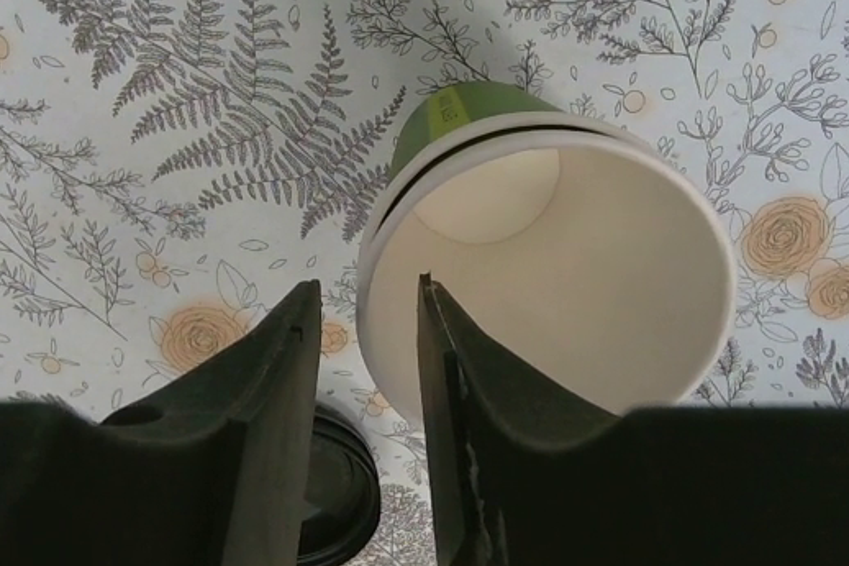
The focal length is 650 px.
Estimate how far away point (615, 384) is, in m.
0.169
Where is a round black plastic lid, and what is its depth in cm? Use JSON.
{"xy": [343, 494], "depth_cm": 31.1}
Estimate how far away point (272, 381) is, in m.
0.087
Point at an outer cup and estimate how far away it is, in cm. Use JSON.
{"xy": [612, 292], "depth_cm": 18.9}
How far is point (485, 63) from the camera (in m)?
0.253
